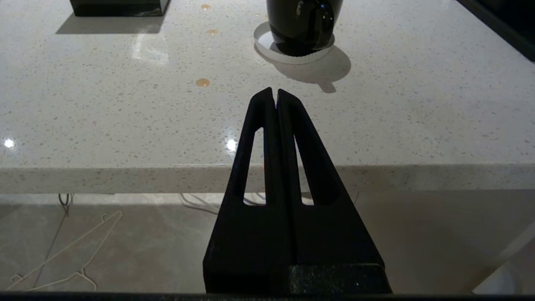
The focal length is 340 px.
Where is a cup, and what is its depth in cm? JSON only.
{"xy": [311, 7], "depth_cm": 35.1}
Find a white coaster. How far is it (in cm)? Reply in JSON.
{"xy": [262, 35], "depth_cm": 43.6}
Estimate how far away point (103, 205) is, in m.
1.235
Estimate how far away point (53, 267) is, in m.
1.085
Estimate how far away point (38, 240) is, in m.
1.147
